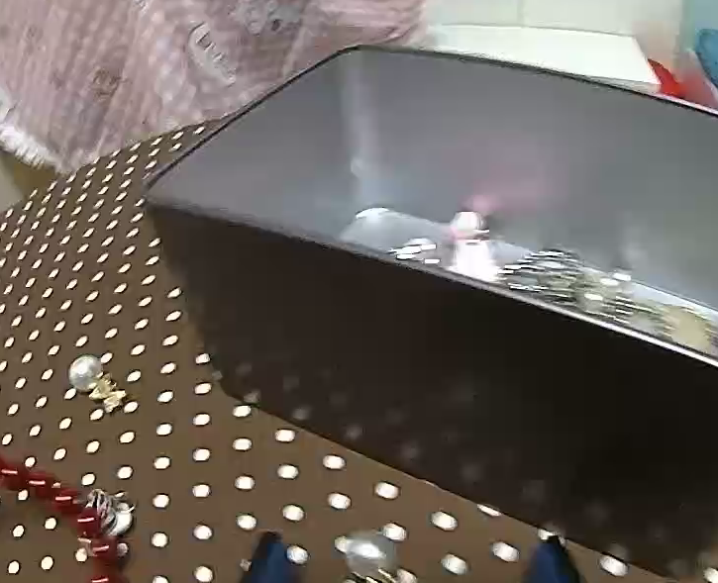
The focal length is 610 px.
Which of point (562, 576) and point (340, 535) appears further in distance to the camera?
point (340, 535)

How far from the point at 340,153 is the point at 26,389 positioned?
132 mm

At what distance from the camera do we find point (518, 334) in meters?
0.095

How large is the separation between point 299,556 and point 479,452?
5.0 centimetres

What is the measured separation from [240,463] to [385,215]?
0.349ft

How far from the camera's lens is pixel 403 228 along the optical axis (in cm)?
21.5

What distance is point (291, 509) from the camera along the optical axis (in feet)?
0.472

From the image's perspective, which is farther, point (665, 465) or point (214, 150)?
point (214, 150)

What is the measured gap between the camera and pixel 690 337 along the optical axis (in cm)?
15.3

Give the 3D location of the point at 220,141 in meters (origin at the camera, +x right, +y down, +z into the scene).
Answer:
(-0.035, -0.039, 0.150)

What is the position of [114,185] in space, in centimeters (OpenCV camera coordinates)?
(-11.9, -5.5, 28.1)

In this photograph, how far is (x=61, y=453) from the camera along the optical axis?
0.166 meters

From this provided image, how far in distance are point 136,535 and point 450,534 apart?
81 mm

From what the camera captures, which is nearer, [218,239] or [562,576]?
[562,576]

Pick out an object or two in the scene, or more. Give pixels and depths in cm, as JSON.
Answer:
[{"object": "small silver charm", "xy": [110, 512], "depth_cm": 14.6}, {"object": "pearl earring", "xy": [375, 569], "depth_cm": 12.3}, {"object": "dark metal box", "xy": [509, 406], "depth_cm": 10.8}]

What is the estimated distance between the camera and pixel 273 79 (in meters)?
0.927

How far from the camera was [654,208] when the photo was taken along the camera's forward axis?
0.531 feet

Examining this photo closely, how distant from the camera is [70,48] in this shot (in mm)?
714
